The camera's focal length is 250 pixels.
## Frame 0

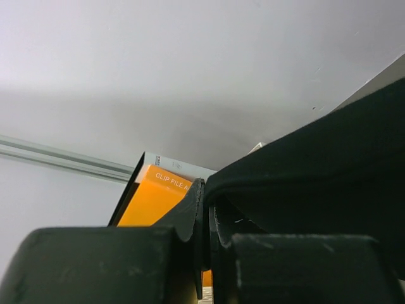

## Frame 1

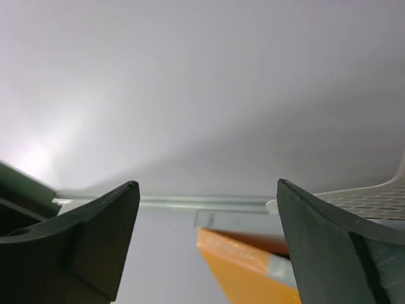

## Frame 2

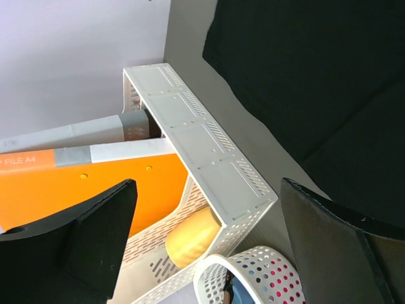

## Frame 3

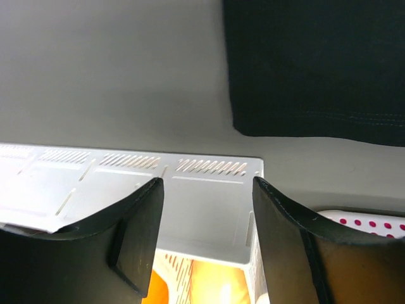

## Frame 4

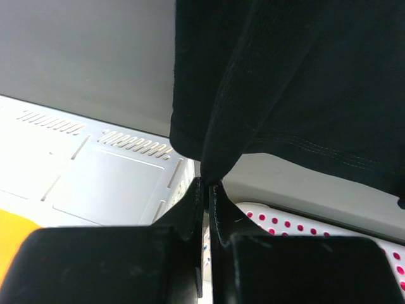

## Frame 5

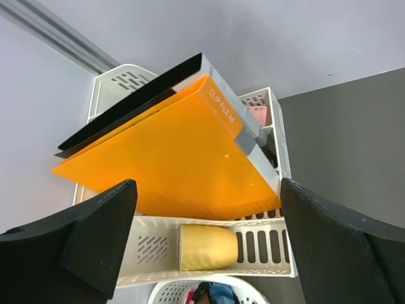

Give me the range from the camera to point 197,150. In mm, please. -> 313
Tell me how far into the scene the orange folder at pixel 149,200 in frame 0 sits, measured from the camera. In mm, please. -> 347
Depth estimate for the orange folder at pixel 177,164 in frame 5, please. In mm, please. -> 337
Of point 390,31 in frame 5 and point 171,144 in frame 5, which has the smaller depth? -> point 171,144 in frame 5
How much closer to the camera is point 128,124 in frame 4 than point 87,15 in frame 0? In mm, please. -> 116
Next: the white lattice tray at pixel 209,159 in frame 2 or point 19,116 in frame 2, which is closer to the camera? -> white lattice tray at pixel 209,159 in frame 2
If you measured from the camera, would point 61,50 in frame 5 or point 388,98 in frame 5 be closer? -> point 61,50 in frame 5
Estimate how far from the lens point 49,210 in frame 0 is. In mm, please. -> 464
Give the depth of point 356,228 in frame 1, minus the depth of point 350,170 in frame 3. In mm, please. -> -121
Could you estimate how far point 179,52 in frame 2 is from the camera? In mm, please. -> 430
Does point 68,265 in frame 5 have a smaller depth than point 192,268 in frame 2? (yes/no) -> Yes.
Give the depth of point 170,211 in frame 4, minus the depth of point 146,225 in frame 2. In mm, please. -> -329
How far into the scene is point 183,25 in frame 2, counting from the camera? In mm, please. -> 396
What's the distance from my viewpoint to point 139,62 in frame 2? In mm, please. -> 468
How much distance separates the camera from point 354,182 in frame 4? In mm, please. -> 171
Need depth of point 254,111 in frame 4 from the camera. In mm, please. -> 125
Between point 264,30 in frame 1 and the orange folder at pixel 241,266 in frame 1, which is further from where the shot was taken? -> orange folder at pixel 241,266 in frame 1
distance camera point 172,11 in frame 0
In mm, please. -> 321
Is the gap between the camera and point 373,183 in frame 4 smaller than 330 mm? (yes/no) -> Yes.
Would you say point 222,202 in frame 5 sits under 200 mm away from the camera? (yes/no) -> No.
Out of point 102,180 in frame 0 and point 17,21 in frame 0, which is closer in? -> point 17,21 in frame 0
